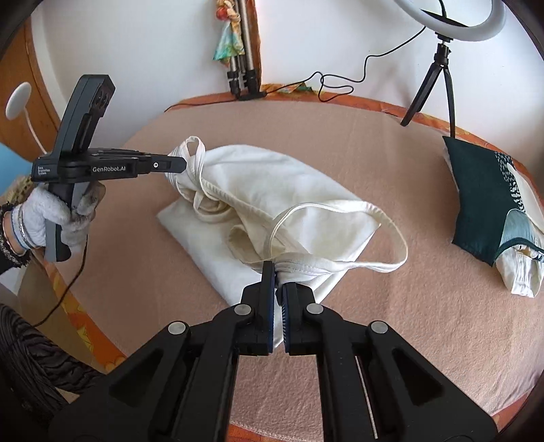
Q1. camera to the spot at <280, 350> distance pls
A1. about 146 millimeters

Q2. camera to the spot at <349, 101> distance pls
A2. about 406 millimeters

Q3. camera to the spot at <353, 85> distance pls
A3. about 413 millimeters

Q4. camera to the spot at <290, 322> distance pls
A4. about 74 millimeters

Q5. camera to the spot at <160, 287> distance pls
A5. about 191 millimeters

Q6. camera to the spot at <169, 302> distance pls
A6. about 181 millimeters

